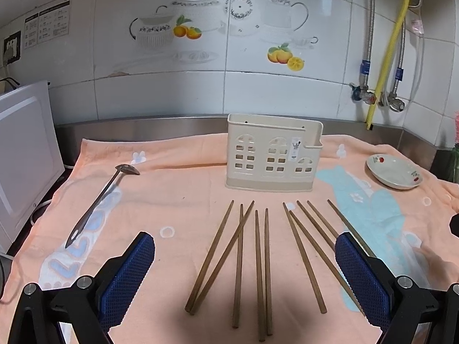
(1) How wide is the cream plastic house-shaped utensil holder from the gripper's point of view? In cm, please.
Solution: 18.6 cm.
